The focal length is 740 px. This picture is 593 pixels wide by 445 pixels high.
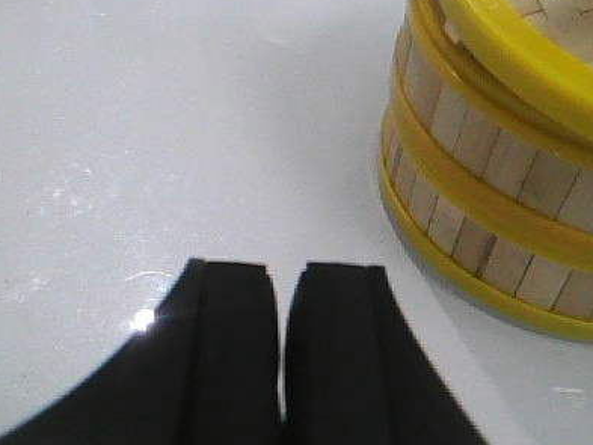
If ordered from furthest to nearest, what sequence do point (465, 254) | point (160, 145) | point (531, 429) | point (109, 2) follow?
point (109, 2), point (160, 145), point (465, 254), point (531, 429)

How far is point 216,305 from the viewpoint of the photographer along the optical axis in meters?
0.101

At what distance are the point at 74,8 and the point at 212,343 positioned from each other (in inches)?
19.15

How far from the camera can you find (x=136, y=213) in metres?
0.413

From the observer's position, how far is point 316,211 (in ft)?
1.384

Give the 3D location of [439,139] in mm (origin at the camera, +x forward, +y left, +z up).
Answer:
(347, -67, 39)

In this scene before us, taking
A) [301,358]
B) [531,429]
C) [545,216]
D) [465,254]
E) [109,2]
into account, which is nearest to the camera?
[301,358]

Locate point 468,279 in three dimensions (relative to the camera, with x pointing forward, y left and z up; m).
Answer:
(0.382, -0.087, -0.029)

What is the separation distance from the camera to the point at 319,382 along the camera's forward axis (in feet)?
0.284

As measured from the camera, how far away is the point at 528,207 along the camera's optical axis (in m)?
0.328

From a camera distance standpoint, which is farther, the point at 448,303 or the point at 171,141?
the point at 171,141

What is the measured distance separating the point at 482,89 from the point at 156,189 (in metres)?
0.200

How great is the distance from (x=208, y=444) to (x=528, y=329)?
1.084 feet

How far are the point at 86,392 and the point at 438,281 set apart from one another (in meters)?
0.331

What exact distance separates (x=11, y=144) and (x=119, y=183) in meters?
0.074

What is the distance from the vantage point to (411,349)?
94mm

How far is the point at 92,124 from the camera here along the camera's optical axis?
0.453 meters

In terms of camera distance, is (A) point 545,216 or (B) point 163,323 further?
(A) point 545,216

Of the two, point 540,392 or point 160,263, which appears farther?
point 160,263

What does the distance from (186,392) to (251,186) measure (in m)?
0.350

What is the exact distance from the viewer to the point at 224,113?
0.466m

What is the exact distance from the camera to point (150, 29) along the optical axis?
514 millimetres

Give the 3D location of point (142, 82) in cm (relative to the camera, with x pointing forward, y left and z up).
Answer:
(48.1, 10.2, 9.2)
